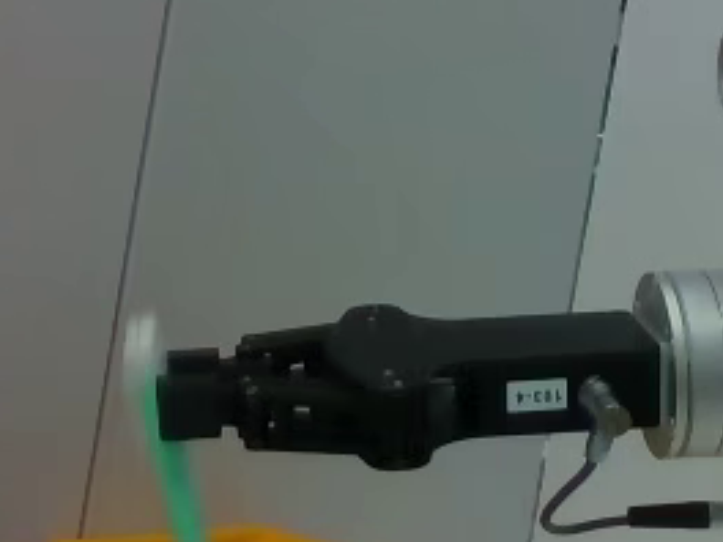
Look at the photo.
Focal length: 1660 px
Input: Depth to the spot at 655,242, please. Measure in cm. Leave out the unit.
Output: 96.9
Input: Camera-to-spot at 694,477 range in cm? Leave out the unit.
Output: 95.8
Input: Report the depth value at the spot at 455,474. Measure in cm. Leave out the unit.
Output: 90.9
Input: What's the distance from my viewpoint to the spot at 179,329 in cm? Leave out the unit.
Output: 68.1
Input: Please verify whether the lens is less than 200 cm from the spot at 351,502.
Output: yep
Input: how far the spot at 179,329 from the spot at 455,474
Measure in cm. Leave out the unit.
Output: 27.5
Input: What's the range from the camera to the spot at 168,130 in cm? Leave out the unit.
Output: 65.0
